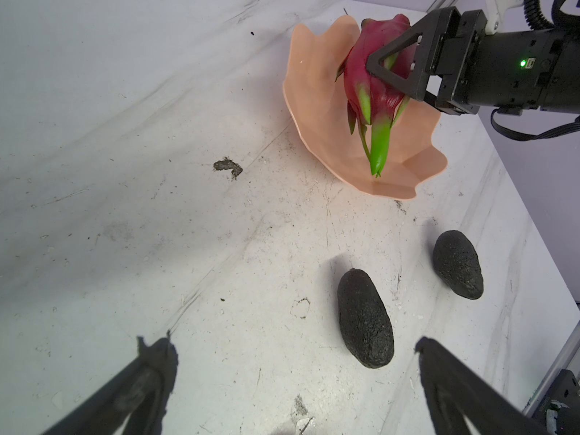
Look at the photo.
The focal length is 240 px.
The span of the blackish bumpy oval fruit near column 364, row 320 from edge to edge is 5.1 cm.
